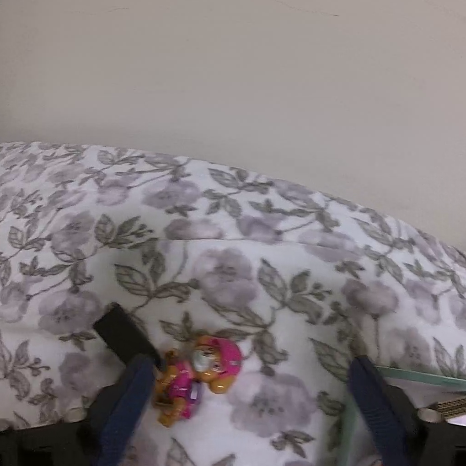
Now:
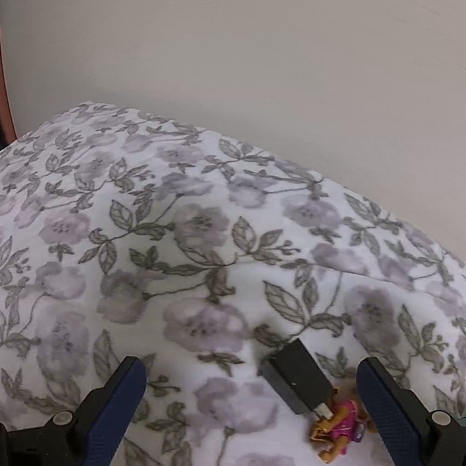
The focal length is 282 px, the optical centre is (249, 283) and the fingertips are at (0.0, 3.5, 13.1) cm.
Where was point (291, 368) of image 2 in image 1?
[105, 332]
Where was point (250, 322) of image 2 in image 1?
[103, 302]
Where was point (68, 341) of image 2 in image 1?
out of view
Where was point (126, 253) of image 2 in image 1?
[17, 267]
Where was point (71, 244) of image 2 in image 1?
out of view
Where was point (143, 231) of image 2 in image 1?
[30, 246]
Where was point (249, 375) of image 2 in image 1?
[98, 348]
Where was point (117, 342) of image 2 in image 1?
[4, 336]
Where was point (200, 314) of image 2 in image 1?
[64, 303]
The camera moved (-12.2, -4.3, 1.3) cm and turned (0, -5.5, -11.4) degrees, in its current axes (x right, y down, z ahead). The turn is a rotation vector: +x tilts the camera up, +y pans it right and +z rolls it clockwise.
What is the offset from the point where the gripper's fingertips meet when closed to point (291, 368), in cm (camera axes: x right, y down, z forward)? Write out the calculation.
Match in image 1: (105, 332)
Lens distortion: too large to triangulate
Depth by eye ≈ 19.0 cm
Right of the camera ≈ 3.0 cm
Down from the camera ≈ 6.0 cm
Offset = (right, down, depth) − fingertips = (3.0, 6.0, 19.0) − (0.0, 3.5, 13.1) = (3.0, 2.5, 5.9) cm
Would the fingertips close on that exact spot? no
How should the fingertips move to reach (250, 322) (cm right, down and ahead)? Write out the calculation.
Match in image 1: (103, 302)
Lens distortion: too large to triangulate
Depth by eye ≈ 24.8 cm
Right of the camera = (x − centre x) × depth / focal length = (250 − 249) × 24.8 / 282 = 0.1 cm
Down from the camera = (y − centre y) × depth / focal length = (322 − 283) × 24.8 / 282 = 3.4 cm
Offset = (right, down, depth) − fingertips = (0.1, 3.4, 24.8) − (0.0, 3.5, 13.1) = (0.1, -0.1, 11.7) cm
Would the fingertips close on that exact spot? no
